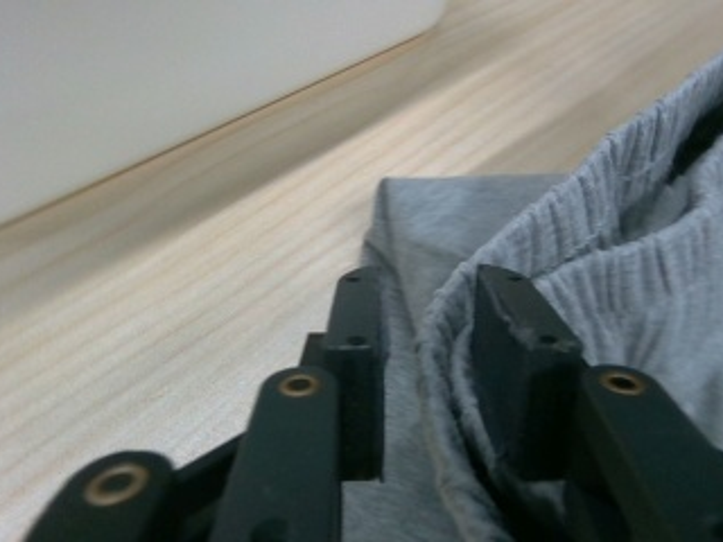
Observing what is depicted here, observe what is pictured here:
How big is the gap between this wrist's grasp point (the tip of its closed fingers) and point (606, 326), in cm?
9.1

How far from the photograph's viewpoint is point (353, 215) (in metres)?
0.199

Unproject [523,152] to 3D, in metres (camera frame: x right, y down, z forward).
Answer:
(0.076, -0.055, 0.225)

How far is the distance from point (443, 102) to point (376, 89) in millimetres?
33

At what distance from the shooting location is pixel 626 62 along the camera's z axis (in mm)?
266

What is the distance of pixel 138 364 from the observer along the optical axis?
163 millimetres

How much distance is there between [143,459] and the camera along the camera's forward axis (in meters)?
0.063

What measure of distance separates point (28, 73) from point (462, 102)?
0.570ft

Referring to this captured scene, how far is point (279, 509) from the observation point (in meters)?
0.051

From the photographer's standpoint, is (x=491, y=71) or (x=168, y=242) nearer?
(x=168, y=242)

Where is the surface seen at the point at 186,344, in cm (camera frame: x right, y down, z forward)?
(-5.8, 2.5, 16.8)

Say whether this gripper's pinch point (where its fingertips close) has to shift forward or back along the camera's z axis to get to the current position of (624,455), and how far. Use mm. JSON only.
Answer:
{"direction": "back", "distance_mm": 58}

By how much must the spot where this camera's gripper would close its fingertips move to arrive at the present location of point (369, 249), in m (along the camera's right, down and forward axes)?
(-0.013, -0.016, 0.080)

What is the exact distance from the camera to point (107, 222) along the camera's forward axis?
0.187 meters

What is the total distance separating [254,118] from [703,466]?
8.16 inches

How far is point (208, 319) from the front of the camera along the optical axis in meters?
0.172

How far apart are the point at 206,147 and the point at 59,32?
0.253ft

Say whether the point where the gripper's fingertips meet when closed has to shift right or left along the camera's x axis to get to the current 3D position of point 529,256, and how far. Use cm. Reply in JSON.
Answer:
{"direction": "right", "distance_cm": 3.7}

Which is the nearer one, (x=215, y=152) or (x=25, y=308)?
(x=25, y=308)

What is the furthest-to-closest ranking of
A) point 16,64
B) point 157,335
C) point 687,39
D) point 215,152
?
point 687,39 → point 215,152 → point 157,335 → point 16,64

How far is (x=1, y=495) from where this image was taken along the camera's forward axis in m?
0.143

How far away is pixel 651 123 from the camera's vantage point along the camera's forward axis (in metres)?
0.169

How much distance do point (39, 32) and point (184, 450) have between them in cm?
12.1

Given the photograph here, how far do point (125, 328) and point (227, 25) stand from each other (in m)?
0.106

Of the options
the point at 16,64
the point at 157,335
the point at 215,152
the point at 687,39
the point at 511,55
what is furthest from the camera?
the point at 687,39

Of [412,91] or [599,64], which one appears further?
[599,64]

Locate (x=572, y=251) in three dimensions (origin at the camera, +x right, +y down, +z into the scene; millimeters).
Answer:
(72, -6, 162)
